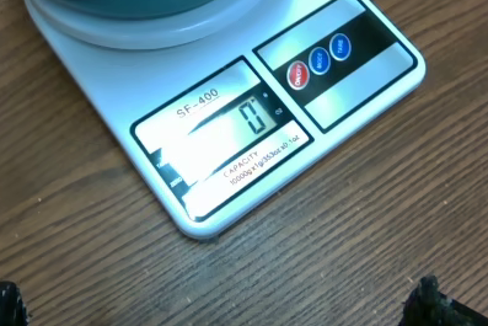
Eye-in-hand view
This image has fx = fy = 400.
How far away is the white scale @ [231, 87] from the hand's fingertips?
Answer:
approx 4.7 in
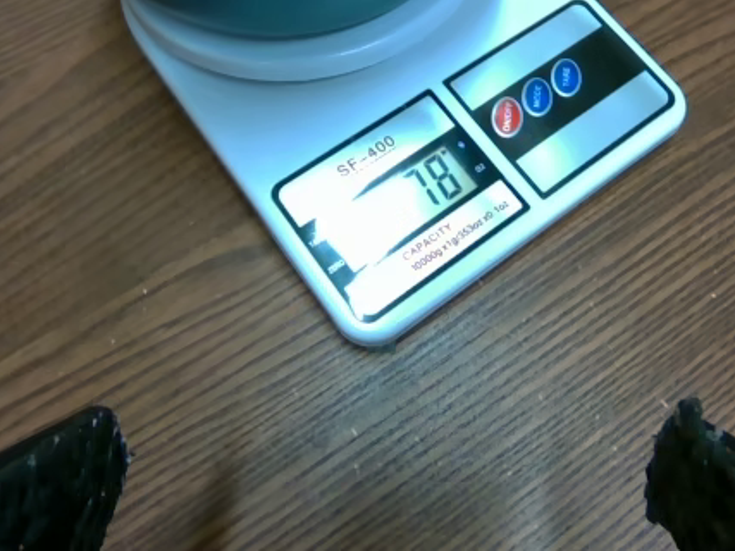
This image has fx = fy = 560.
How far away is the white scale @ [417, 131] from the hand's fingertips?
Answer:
approx 4.8 in
